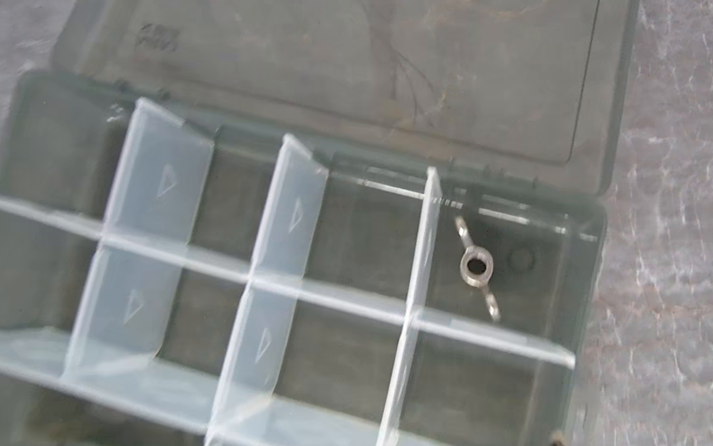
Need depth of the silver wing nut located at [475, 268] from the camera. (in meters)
~0.210m
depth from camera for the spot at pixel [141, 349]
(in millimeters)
~247mm
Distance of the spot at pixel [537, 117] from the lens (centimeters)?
~21.8cm
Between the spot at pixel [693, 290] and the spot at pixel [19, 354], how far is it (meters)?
~0.348m
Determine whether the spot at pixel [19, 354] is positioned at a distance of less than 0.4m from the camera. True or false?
True
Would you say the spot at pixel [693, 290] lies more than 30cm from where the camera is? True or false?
False
